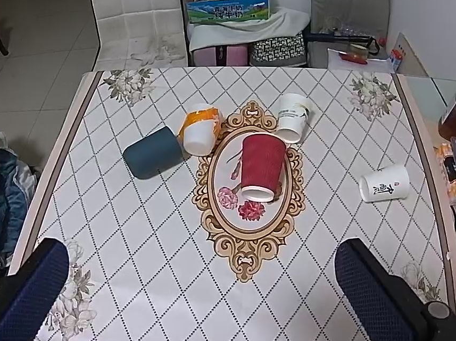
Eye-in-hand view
Reading the image from right to left, which do you come to first, the white printed cup at 292,116 or the dark teal cup at 154,152?
Answer: The white printed cup.
If a laser pointer held at the dark teal cup at 154,152 put its dot on the red ribbed cup at 260,166, in which direction across the image was it shining, right or left?
Answer: Right.
